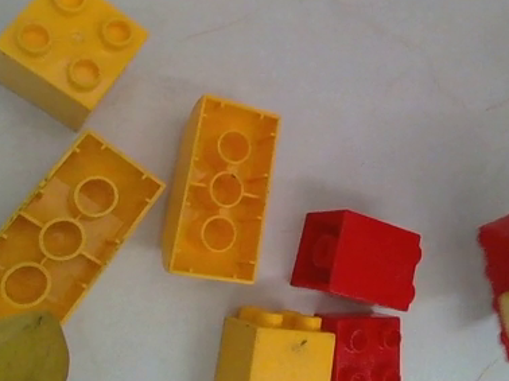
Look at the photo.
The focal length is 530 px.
When the yellow brick located at column 221, row 181 is pulled away from the yellow lego located at column 69, row 46, which side of the yellow brick located at column 221, row 181 goes first, left or right?
right
Which image half, right or left, should the arm drop a lid in so it is on the other side from the yellow lego located at column 69, row 46?
right
